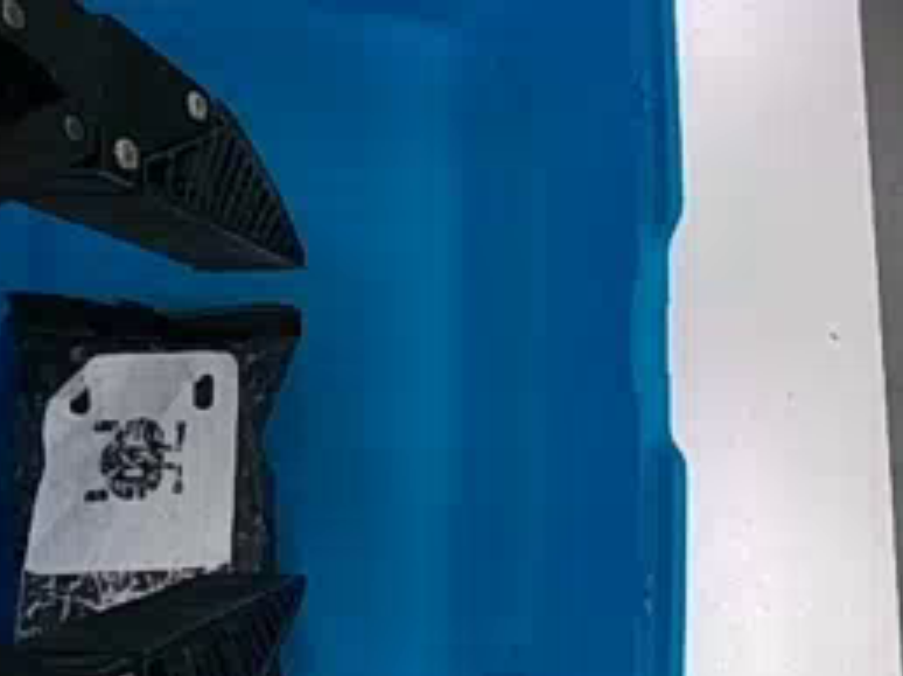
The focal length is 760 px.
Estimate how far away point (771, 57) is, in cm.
40.1
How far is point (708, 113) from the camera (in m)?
0.38
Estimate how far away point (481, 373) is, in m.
0.31
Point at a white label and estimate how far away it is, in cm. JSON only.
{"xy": [134, 495], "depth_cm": 22.3}
